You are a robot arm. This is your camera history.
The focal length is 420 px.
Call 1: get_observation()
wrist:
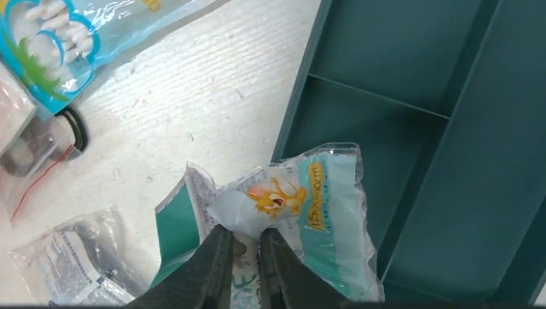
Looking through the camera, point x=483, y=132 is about 23.5 centimetres away.
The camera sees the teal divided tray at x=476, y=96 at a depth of 23.2 centimetres.
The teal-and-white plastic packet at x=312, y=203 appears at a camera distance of 13.5 centimetres.
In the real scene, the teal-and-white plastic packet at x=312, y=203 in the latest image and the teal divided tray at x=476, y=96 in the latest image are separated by 14.5 centimetres, point to point.
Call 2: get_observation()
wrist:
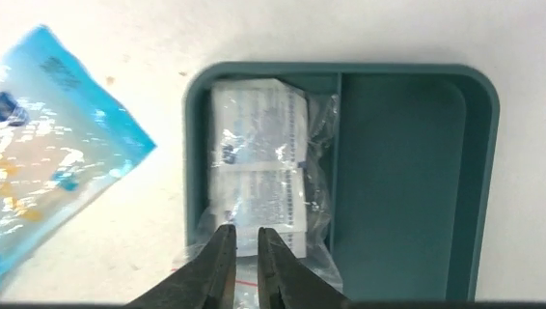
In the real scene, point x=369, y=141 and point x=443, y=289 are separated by 10.1 centimetres, point to point.
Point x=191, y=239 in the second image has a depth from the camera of 22.8 centimetres.
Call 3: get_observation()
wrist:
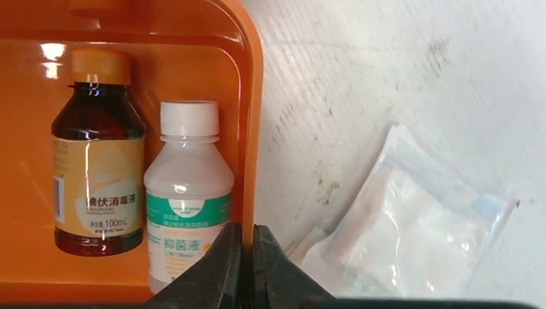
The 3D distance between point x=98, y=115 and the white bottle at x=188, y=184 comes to 5.3 centimetres.
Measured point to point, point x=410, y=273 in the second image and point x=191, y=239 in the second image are 13.2 centimetres apart.
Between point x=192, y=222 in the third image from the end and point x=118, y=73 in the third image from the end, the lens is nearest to point x=192, y=222 in the third image from the end.
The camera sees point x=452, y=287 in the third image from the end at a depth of 25.1 centimetres.
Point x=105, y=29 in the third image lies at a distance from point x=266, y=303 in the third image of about 17.0 centimetres.
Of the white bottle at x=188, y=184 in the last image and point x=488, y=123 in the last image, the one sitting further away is point x=488, y=123 in the last image.
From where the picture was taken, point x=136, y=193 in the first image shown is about 25.8 centimetres away.
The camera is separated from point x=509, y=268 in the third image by 26.4 centimetres.
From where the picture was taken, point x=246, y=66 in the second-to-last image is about 21.2 centimetres away.
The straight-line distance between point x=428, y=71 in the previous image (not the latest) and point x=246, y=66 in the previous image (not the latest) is 8.9 centimetres.
